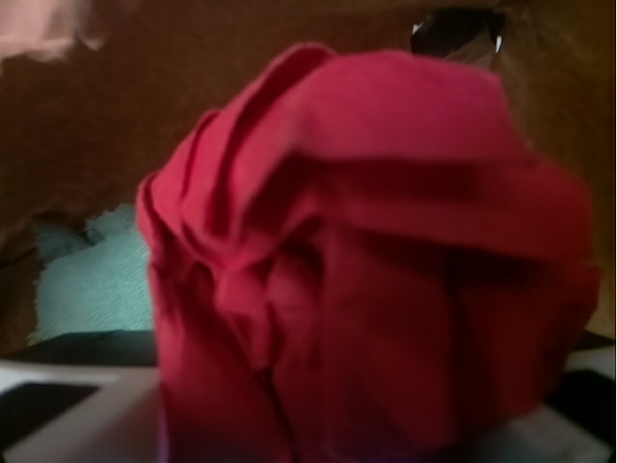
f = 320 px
Q1. What's the length of the vector from the spot at column 19, row 292 to the teal cloth at column 91, row 279? Use mm.
A1. 72 millimetres or so.

Q2. is the spot at column 14, row 257 nearer to camera compared to the teal cloth at column 91, row 279
A2. no

Q3. depth from camera for the spot at column 129, row 106
Use mm.
A3. 130 millimetres or so.

Q4. Now find how far the spot at column 375, row 16 is from the spot at column 171, row 123. Use mm.
A4. About 101 millimetres.

Q5. Say the depth of the spot at column 591, row 60. Use mm.
A5. Depth: 81 millimetres.

Q6. Tell me the distance between the camera and the spot at column 375, row 16. Use mm.
A6. Roughly 129 millimetres.

Q7. Does the camera see the spot at column 19, row 292 at a greater distance than the spot at column 407, row 34?
A7. yes

Q8. Along the viewing direction, how far away is the spot at column 171, row 123? Use mm.
A8. 145 millimetres.

